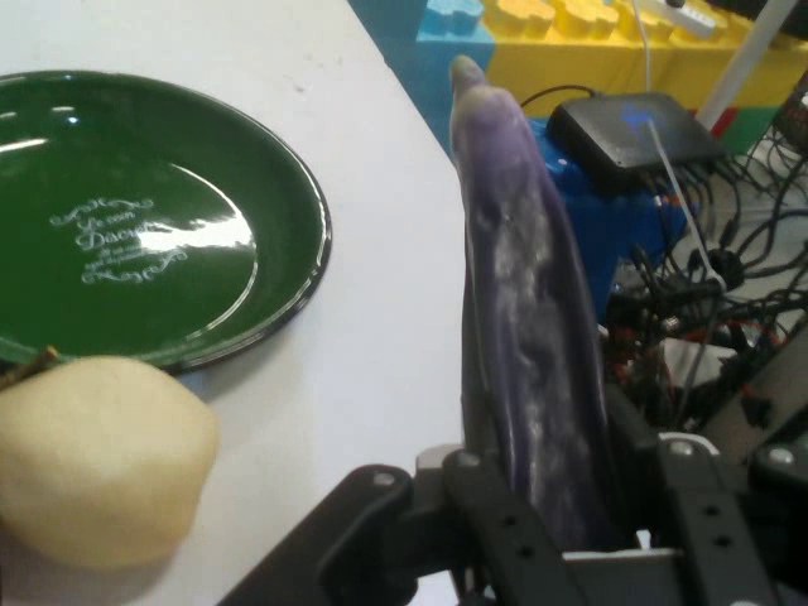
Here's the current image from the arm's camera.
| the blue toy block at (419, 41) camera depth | 1207 mm |
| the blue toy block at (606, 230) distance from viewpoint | 1070 mm |
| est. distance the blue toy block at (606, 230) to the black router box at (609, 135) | 137 mm |
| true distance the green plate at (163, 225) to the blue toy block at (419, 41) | 882 mm |
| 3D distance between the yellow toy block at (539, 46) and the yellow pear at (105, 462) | 1214 mm |
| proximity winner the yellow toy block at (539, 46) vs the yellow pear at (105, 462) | The yellow pear |
